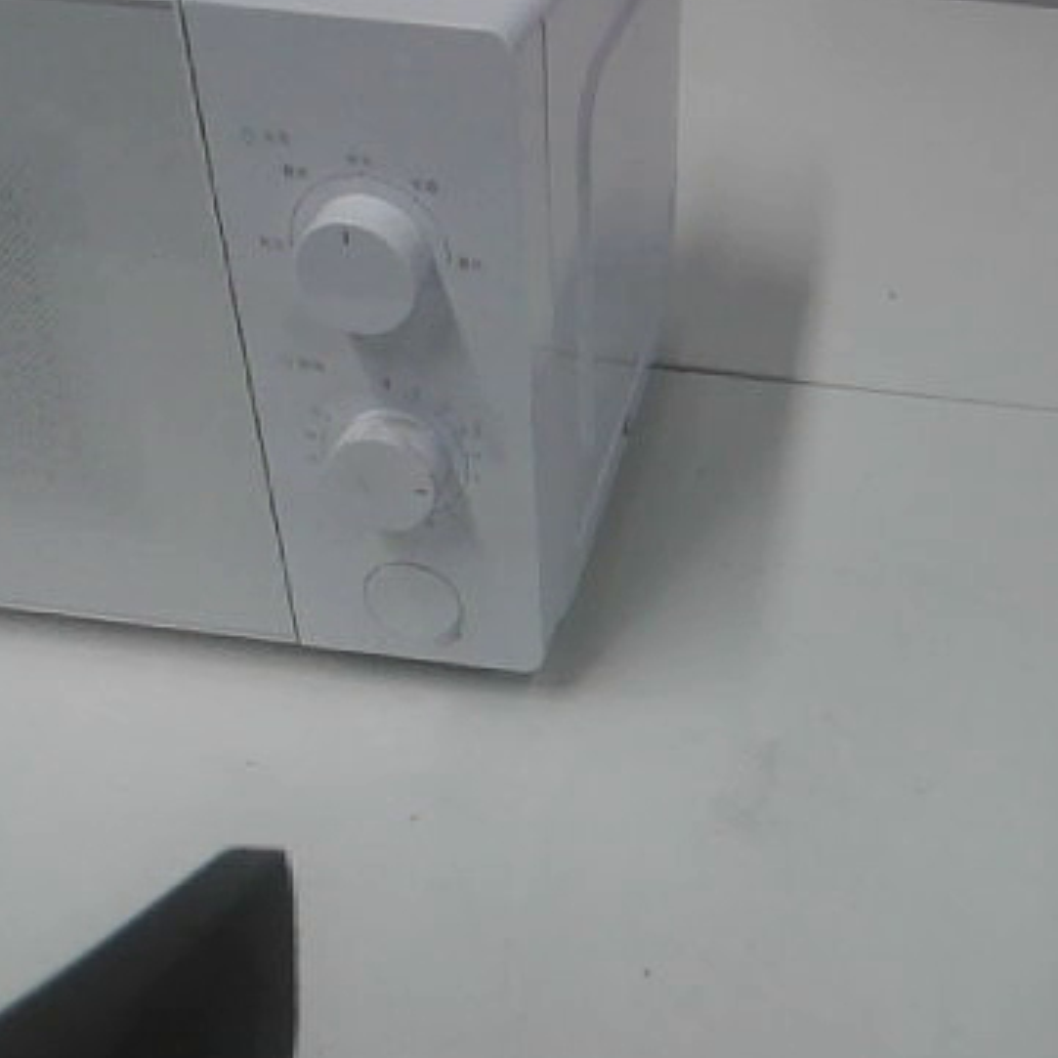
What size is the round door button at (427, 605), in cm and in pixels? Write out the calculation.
True span ≈ 3.4 cm
Edge pixels: (367, 605), (461, 605)
Span in the image = 461 - 367 = 94 px
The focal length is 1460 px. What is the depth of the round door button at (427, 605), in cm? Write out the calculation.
Distance from the camera = focal length · true span / span in the image = 1460 · 3.4 / 94 = 52.8 cm
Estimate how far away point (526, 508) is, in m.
0.488
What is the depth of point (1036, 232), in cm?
84.0
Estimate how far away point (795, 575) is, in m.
0.602
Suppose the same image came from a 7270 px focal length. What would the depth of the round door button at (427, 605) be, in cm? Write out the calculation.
Distance from the camera = focal length · true span / span in the image = 7270 · 3.4 / 94 = 263.0 cm
